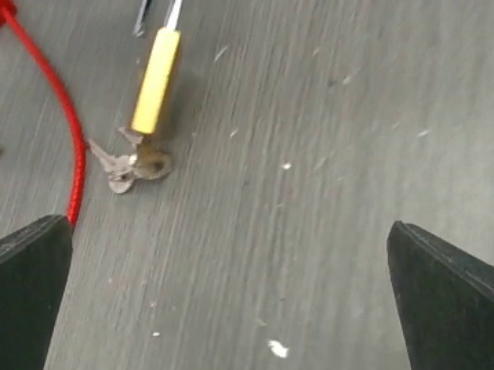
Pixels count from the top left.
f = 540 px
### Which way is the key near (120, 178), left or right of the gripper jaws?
Left

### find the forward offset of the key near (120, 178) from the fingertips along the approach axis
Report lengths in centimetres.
Roughly 9.0 centimetres

